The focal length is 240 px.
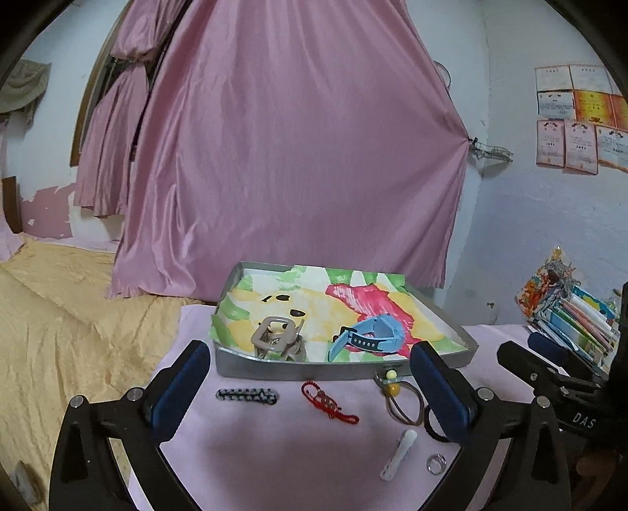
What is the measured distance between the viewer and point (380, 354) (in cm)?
28.6

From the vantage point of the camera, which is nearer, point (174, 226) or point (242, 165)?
point (174, 226)

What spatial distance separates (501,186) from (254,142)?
4.343 feet

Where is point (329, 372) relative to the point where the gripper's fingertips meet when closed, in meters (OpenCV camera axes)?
(0.019, 0.061, 0.093)

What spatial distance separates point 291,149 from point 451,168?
0.819 metres

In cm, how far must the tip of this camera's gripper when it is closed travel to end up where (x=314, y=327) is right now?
19.7

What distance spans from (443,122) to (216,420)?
4.499 feet

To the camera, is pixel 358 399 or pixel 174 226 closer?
pixel 358 399

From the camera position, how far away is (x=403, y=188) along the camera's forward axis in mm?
1026

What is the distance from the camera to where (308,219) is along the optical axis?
995mm

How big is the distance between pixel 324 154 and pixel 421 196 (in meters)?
0.509

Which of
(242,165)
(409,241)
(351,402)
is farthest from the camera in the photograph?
(409,241)

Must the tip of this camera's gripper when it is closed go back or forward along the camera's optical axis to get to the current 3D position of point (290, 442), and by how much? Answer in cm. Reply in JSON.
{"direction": "forward", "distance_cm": 3.1}

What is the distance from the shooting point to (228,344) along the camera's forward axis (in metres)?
0.236

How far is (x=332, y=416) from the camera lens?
192 millimetres

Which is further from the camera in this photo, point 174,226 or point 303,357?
point 174,226

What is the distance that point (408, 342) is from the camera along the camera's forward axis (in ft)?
1.068

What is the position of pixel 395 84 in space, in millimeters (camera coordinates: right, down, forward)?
(399, -883, 816)

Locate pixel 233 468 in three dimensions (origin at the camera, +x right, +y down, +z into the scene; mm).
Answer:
(-56, 142, 127)

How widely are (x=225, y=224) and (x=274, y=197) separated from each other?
0.226 meters

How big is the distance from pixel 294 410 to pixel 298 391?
0.024 m

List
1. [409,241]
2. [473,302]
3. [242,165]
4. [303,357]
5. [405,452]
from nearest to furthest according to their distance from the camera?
[405,452]
[303,357]
[242,165]
[409,241]
[473,302]

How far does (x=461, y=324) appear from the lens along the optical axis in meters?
1.260

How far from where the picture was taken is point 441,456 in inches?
5.94

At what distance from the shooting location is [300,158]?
0.908 meters

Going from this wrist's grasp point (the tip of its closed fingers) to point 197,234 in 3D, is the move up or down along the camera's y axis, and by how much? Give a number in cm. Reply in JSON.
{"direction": "up", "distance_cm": 18.3}

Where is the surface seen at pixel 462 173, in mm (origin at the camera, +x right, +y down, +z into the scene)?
(827, -541, 1035)
